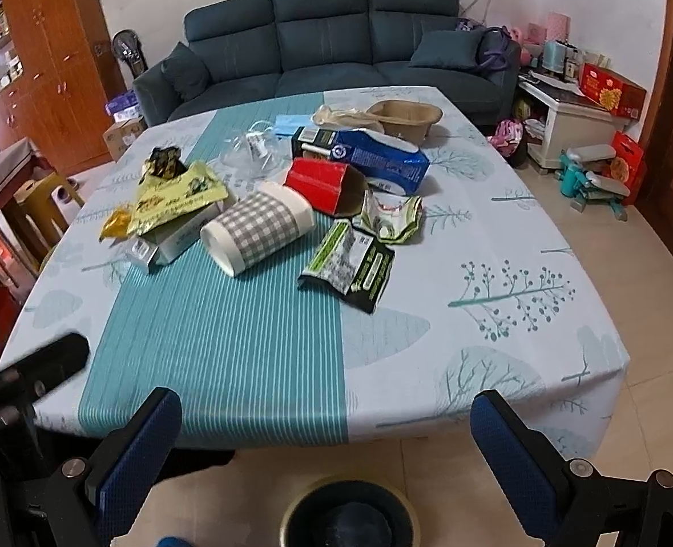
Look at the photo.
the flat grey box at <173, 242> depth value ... 387 millimeters.
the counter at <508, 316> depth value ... 300 millimeters.
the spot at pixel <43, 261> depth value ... 1207 millimeters.
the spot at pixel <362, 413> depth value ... 253 millimeters.
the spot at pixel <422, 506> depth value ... 762 millimeters.
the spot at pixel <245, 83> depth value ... 2058 millimeters.
